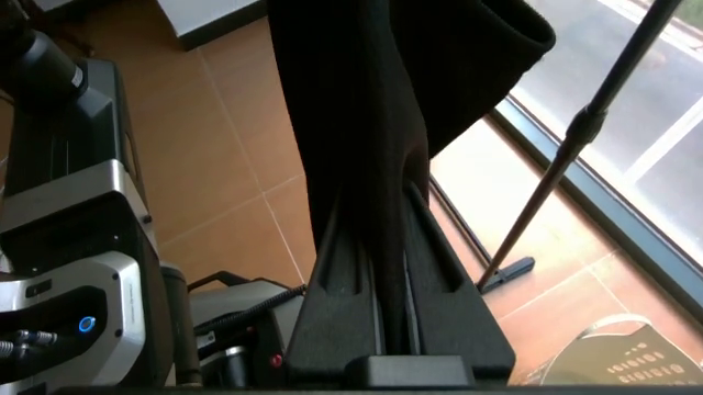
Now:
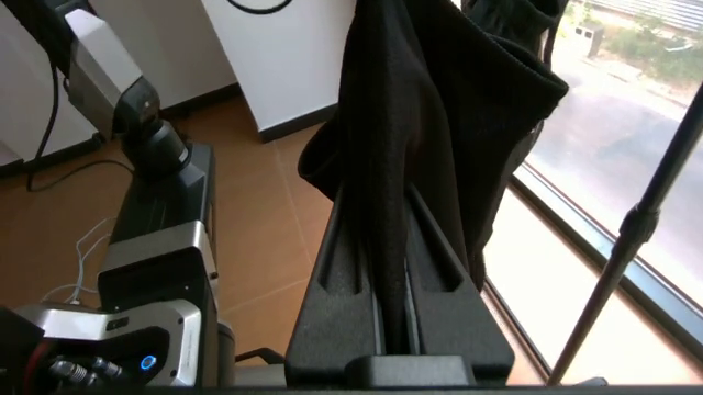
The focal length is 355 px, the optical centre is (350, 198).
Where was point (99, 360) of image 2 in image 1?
[24, 332]
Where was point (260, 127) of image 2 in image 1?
[179, 32]
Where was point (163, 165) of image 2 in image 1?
[51, 91]
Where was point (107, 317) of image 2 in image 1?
[23, 283]
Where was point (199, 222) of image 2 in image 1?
[115, 160]
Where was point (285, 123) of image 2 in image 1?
[208, 25]
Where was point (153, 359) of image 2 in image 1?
[91, 320]
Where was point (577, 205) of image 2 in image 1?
[517, 102]
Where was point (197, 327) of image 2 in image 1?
[136, 280]
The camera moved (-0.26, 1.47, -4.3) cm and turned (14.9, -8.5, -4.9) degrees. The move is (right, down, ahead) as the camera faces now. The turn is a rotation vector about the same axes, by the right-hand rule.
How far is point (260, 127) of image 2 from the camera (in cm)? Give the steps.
In image 1: (179, 32)
Lens distortion: small
Without the rotation = (179, 32) rotated by (-14.9, 8.5, 4.9) degrees = (260, 130)
Disparity in y = 130 - 127 = 3 px, too small to triangulate
Depth ≈ 215.9 cm
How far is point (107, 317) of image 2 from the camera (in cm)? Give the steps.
In image 1: (23, 283)
Lens distortion: small
Without the rotation = (23, 283) rotated by (-14.9, 8.5, 4.9) degrees = (78, 346)
Disparity in x = 78 - 107 = -29 px
Pixels from centre = 78 - 350 = -272 px
Depth = (focal length · move right - pixels from centre · move ahead) / disparity = (355 · (-0.26) - (-272) · (-4.3)) / (-29) = (-92.3 - 1169.6) / (-29) = -1261.9 / (-29) = 43.5 cm
